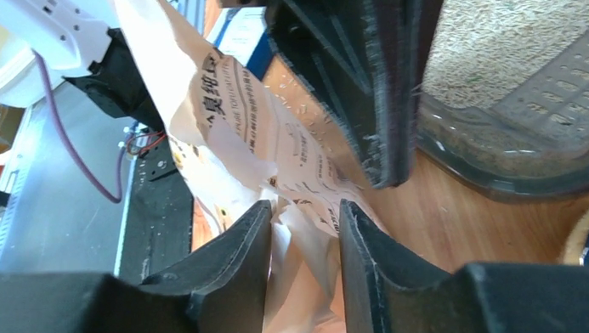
**Question:** Measure how far the point at (180, 62) and the point at (584, 69) are from each other. [inches]
**Answer:** Approx. 8.8 in.

**Question:** Say the depth of the point at (74, 107). [inches]
**Answer:** Approx. 29.9 in.

**Question:** If you stretched a string from the point at (74, 107) straight to the point at (178, 275), how long would it be (inches)?
**Answer:** Approx. 32.3 in.

